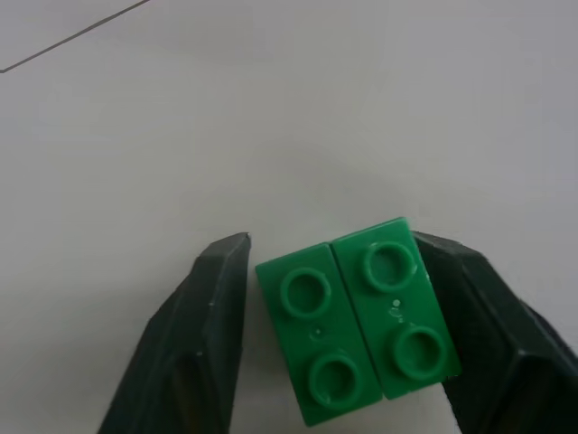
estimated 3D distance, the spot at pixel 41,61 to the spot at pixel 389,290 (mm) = 135
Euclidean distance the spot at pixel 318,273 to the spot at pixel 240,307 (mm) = 28
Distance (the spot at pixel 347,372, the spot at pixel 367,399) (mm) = 7
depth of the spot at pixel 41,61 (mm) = 121
